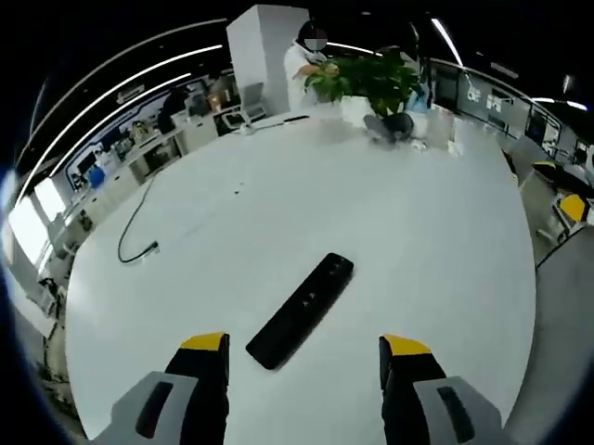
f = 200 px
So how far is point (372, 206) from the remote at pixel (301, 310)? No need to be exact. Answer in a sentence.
The vector from point (372, 206) to the remote at pixel (301, 310) has a length of 0.20 meters.

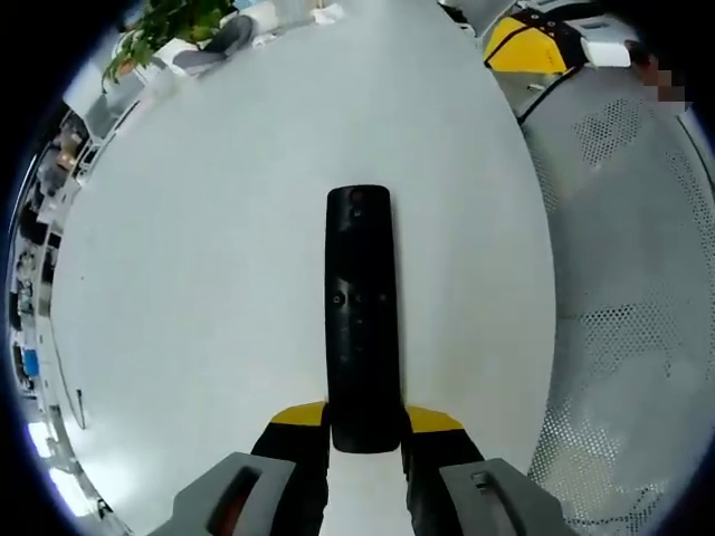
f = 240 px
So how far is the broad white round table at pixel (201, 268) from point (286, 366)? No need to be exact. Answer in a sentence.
The vector from the broad white round table at pixel (201, 268) to point (286, 366) has a length of 0.10 meters.

